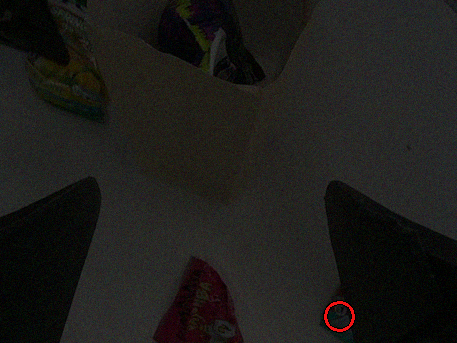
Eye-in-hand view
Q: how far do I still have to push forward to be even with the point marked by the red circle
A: About 3.7 cm
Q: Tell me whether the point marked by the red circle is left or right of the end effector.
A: Right
